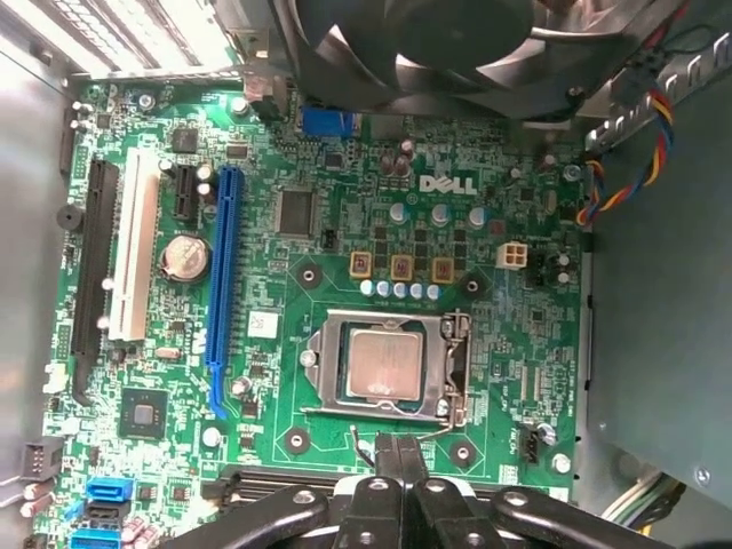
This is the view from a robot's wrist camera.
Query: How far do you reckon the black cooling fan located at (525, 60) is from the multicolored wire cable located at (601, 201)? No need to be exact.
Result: 8 cm
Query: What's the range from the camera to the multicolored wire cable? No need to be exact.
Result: 20 cm
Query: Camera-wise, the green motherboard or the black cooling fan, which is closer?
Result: The black cooling fan
